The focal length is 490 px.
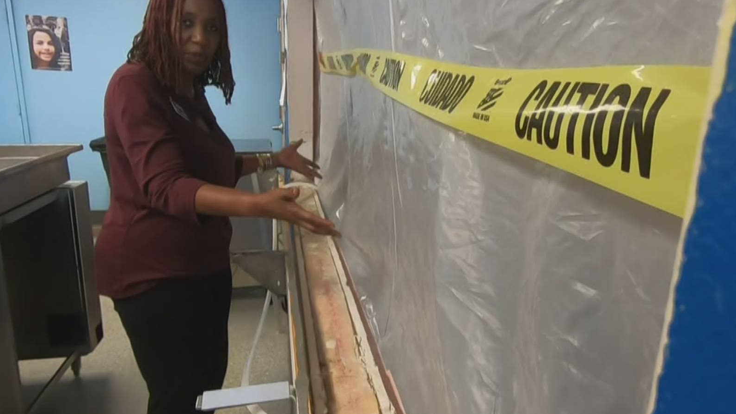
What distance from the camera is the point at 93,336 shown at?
6.86ft

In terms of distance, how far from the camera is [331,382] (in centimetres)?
75

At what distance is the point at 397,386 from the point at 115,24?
4.16m

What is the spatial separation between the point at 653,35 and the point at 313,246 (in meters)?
1.13

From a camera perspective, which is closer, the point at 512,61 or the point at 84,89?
the point at 512,61

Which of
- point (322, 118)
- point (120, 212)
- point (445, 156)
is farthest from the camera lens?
point (322, 118)

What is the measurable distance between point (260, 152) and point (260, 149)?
5.5 inches

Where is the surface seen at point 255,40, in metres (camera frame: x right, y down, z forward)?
(-0.92, -1.36, 4.01)

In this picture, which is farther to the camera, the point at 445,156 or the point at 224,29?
the point at 224,29

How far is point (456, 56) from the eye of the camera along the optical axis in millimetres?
449

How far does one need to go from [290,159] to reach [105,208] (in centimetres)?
342

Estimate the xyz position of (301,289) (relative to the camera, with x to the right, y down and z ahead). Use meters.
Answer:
(-0.14, 0.18, 1.06)

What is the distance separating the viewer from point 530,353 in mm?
321

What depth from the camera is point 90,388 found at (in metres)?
2.12

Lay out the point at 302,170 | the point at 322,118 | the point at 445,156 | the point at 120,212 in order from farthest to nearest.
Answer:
the point at 322,118
the point at 302,170
the point at 120,212
the point at 445,156

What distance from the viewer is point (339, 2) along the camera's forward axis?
49.7 inches

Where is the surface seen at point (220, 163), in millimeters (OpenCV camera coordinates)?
(-340, -101, 1145)

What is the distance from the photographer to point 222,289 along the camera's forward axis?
4.17 ft

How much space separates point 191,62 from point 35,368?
184cm

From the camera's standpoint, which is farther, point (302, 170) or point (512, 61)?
point (302, 170)

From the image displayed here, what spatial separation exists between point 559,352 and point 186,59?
1005 millimetres

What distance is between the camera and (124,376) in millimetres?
2200

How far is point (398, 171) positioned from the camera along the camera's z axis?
2.15 ft
